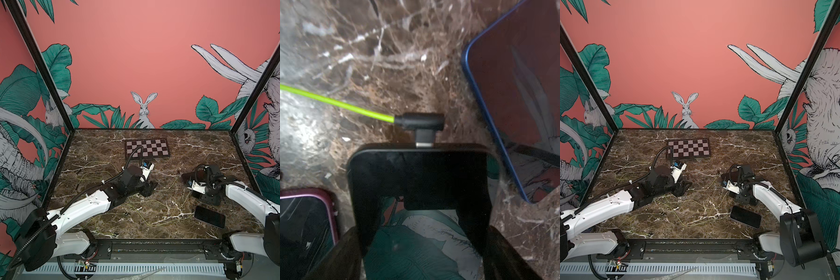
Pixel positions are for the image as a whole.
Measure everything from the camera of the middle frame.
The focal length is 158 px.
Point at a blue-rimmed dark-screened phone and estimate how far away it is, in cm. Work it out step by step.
Location: (523, 97)
Edges: (505, 14), (543, 198)
Size in the image = √((543 - 505)² + (198 - 14)²) = 188 px
Physical size ≈ 14.7 cm
Depth = focal length · physical size / size in the image = 158 · 14.7 / 188 = 12.4 cm
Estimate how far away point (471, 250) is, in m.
0.085
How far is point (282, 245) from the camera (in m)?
0.106
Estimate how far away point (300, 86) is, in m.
0.088
